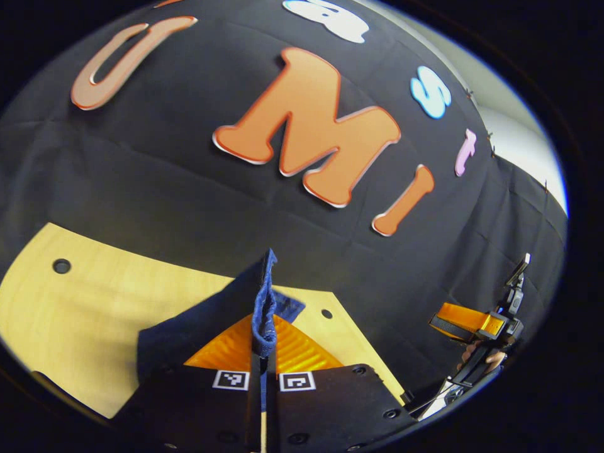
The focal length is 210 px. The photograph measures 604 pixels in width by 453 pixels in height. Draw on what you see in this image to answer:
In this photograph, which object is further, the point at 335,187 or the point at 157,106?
the point at 335,187

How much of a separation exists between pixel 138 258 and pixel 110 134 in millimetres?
404

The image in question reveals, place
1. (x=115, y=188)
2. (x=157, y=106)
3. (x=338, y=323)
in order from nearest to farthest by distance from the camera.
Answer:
(x=157, y=106) < (x=115, y=188) < (x=338, y=323)

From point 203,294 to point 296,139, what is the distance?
0.53m

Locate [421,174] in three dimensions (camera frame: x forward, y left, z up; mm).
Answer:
(549, -395, 187)

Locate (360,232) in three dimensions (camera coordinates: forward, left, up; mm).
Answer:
(642, -194, -21)

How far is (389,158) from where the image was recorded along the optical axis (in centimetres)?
47.3

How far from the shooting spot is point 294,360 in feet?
0.26

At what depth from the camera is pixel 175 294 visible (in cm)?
43.9

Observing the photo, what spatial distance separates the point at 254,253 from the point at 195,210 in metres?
0.23

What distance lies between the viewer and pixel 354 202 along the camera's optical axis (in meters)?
0.54

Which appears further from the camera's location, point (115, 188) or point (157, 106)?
point (115, 188)

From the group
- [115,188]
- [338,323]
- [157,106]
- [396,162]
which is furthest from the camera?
[338,323]

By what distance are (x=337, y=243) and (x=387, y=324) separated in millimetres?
668

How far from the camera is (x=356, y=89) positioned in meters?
0.34

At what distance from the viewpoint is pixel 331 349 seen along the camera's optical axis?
0.58 m

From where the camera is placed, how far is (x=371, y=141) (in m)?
0.43

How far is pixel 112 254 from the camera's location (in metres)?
0.37

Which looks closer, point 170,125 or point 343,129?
point 170,125

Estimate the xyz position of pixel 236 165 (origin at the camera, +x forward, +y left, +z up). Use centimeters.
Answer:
(38.2, 13.1, 14.6)

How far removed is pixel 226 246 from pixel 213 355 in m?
0.48

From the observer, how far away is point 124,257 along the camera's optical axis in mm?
401

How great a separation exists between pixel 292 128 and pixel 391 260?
752 mm
